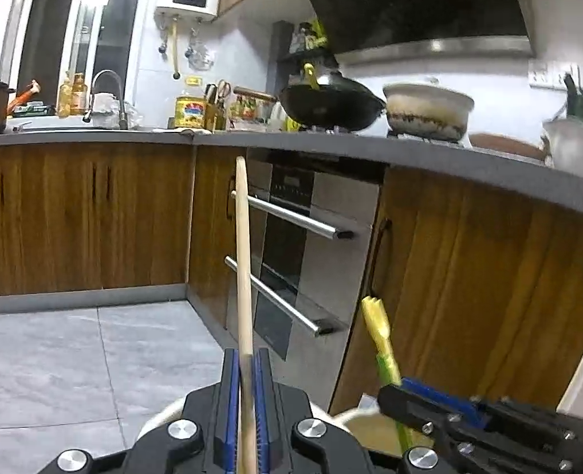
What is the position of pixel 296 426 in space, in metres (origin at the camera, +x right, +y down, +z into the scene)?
(0.002, 0.045, 0.075)

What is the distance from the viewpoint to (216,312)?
1.31 m

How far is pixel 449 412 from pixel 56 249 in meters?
1.52

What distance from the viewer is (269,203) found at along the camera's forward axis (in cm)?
87.5

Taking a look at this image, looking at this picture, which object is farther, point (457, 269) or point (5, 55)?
point (5, 55)

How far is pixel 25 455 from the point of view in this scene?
56.9cm

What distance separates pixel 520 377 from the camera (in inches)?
15.18

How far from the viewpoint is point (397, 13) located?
3.412 feet

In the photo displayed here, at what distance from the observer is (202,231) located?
1.42 m

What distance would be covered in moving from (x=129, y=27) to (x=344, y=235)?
6.438ft

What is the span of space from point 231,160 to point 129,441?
0.93 m

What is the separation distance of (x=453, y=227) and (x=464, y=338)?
16.6 cm

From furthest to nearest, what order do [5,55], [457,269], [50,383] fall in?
[5,55] → [50,383] → [457,269]

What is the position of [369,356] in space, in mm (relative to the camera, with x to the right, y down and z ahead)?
(154, 224, 642)

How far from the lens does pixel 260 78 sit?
1867 millimetres

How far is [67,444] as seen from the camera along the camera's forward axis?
2.177 ft

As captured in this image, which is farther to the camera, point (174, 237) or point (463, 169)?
point (174, 237)
